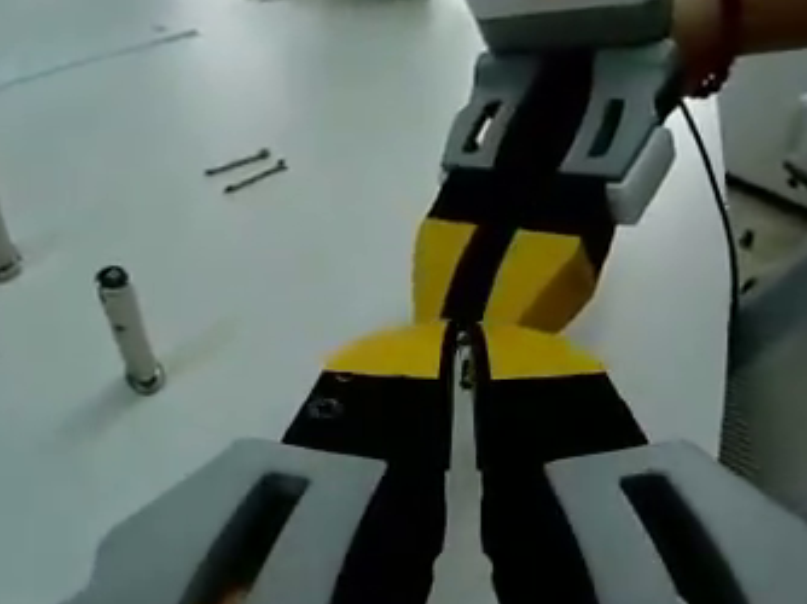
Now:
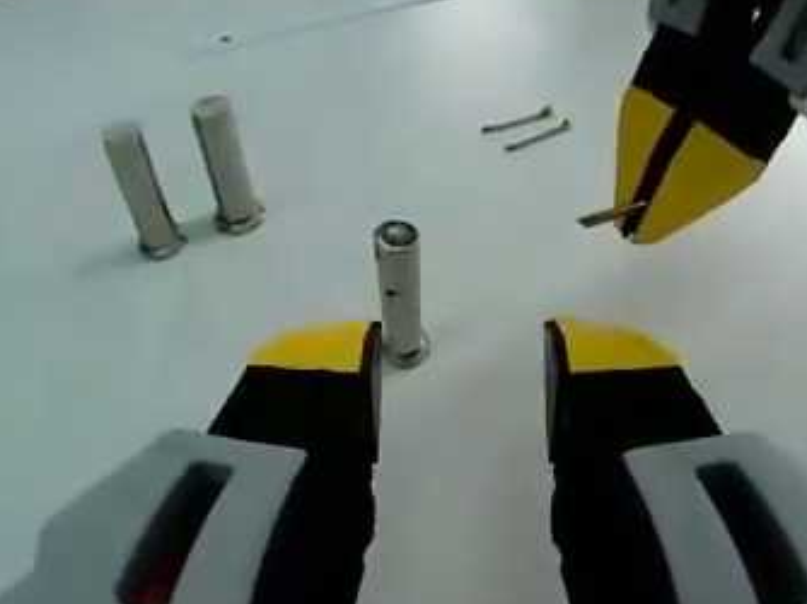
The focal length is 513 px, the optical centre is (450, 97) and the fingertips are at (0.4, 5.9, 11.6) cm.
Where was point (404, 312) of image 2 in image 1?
[135, 344]
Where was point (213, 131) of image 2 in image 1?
out of view
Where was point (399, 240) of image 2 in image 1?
[115, 283]
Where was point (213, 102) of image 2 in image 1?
out of view
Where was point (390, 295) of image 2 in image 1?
[120, 330]
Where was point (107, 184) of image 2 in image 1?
out of view
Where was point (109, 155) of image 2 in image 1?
out of view
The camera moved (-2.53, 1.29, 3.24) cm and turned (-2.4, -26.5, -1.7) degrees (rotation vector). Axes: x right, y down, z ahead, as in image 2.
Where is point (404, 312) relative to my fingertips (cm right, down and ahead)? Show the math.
In image 1: (135, 344)
Lens distortion: too large to triangulate
Depth by eye ≈ 15.6 cm
Right of the camera ≈ -1.5 cm
Down from the camera ≈ 7.0 cm
From the fingertips = (right, down, depth) - fingertips = (-1.5, 7.0, 15.6) - (0.4, 5.9, 11.6) = (-1.9, 1.1, 4.0) cm
Between the fingers? no
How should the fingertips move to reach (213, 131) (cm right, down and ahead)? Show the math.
In image 1: out of view, so can't triangulate
Depth by eye ≈ 20.2 cm
Right of the camera ≈ -10.1 cm
Down from the camera ≈ 1.5 cm
From the fingertips = (right, down, depth) - fingertips = (-10.1, 1.5, 20.2) - (0.4, 5.9, 11.6) = (-10.5, -4.4, 8.6) cm
Between the fingers? no
